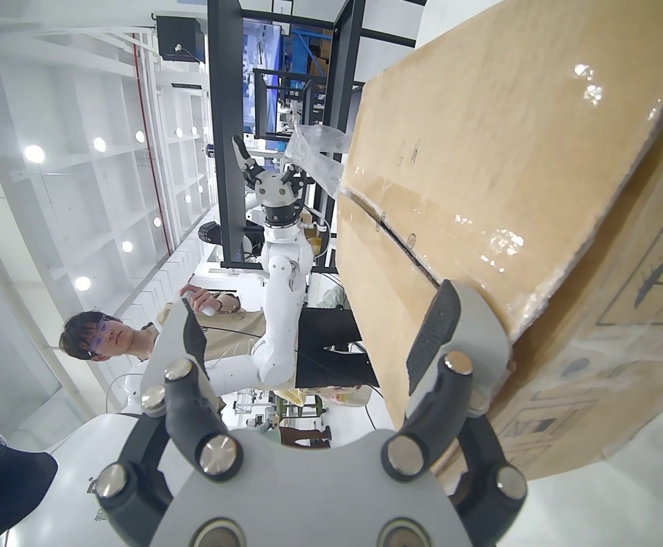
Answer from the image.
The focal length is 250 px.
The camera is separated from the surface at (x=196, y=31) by 2.44 m.
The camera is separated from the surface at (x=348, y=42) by 0.59 m.
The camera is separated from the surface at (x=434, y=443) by 0.06 m.
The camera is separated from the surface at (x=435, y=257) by 0.13 m.
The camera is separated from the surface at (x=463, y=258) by 0.11 m.
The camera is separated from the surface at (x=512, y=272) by 0.08 m.
